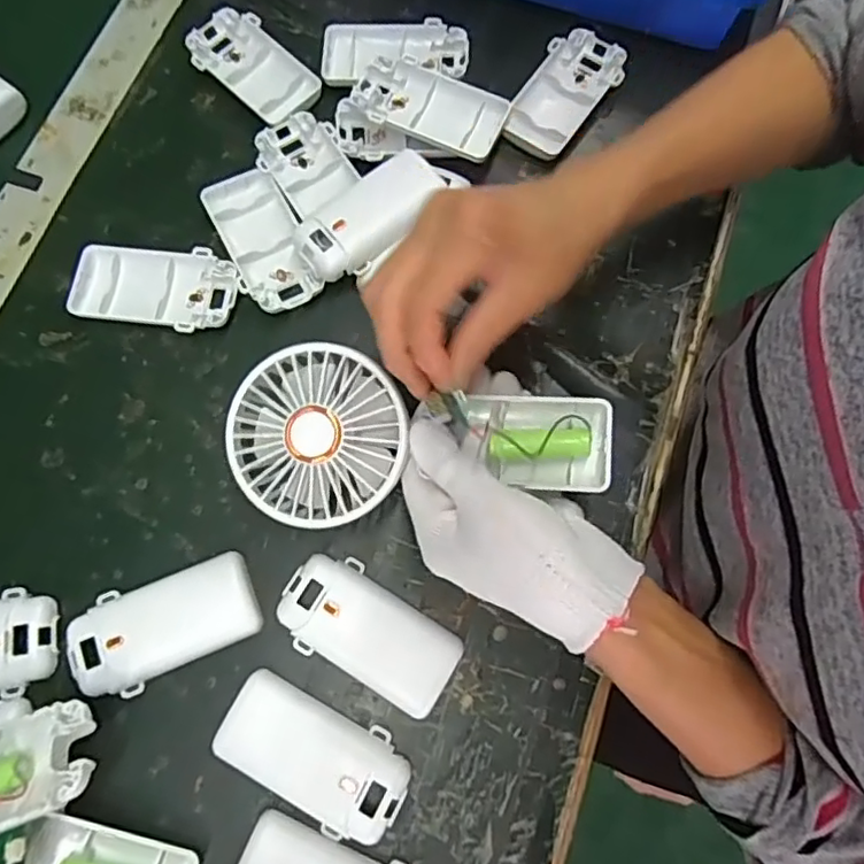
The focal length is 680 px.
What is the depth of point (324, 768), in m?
0.324
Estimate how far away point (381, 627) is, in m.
0.338
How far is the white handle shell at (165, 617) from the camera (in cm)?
34.7
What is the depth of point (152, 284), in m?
0.393
